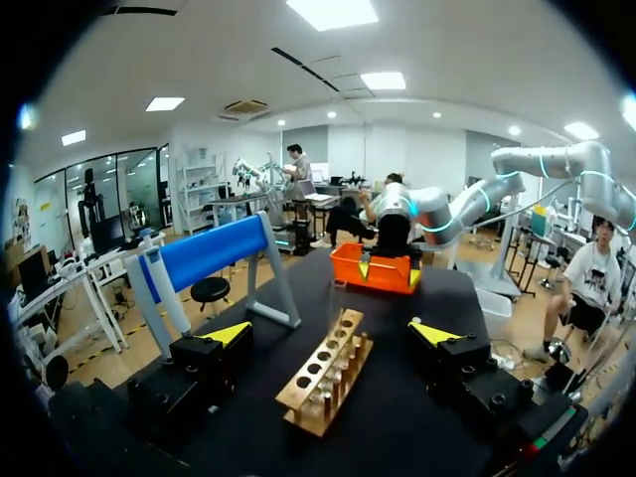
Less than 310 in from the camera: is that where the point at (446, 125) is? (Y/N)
Y
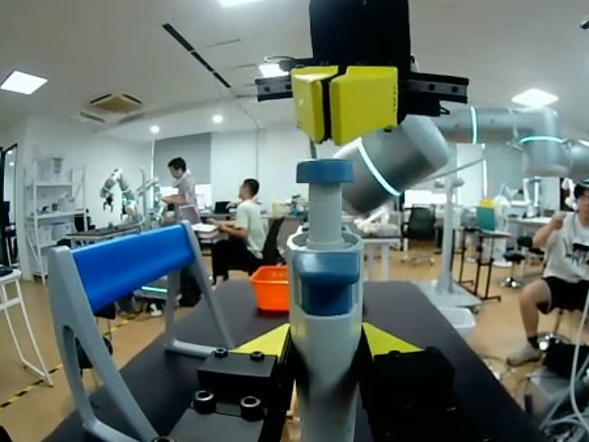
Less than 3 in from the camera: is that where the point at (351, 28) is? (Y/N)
N
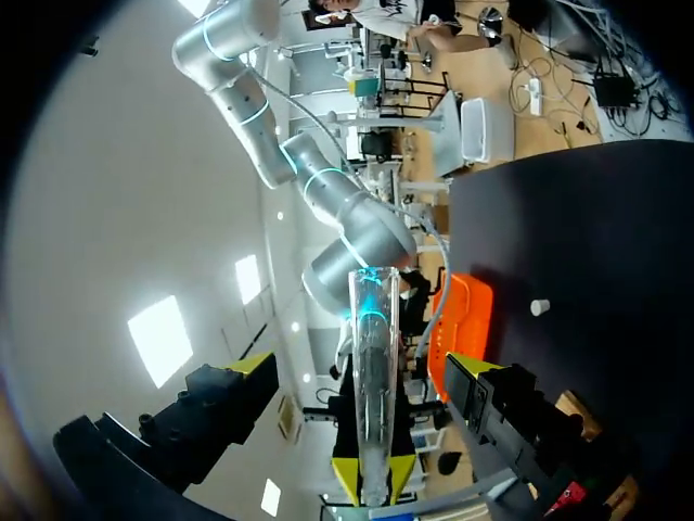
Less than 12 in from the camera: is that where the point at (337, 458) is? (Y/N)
Y
